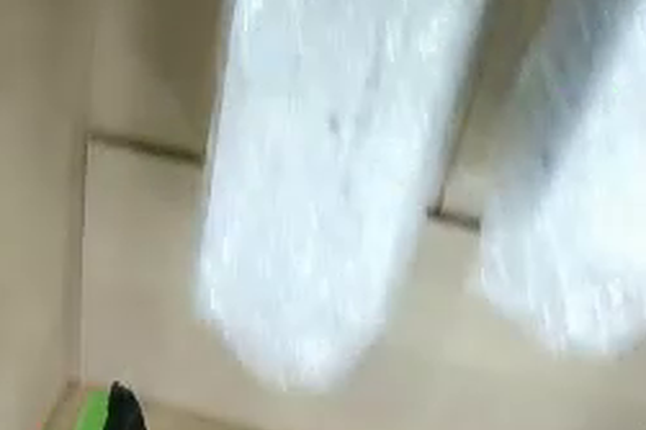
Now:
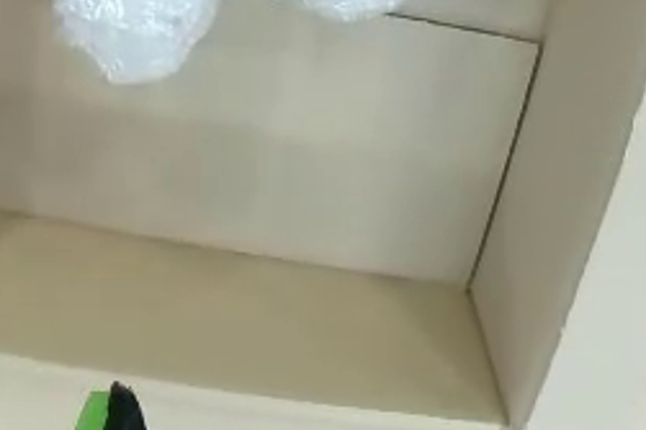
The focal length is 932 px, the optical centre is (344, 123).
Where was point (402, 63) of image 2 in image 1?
hidden
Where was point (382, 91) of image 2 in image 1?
hidden
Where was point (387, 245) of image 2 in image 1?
out of view
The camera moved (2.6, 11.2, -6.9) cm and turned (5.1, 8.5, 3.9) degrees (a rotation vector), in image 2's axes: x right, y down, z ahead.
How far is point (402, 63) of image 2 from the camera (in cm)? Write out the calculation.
In image 1: hidden, so can't triangulate
Depth ≈ 38.8 cm
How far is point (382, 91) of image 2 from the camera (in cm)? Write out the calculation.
In image 1: hidden, so can't triangulate
Depth ≈ 39.3 cm
